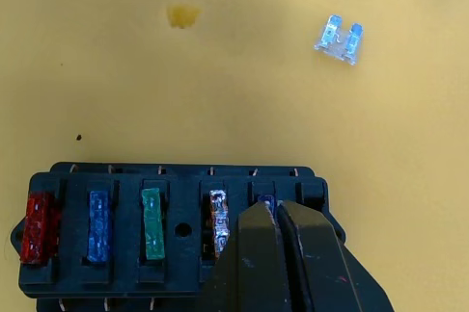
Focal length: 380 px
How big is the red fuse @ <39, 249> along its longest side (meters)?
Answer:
approximately 0.020 m
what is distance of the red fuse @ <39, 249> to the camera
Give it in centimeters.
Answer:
approximately 10.4 cm
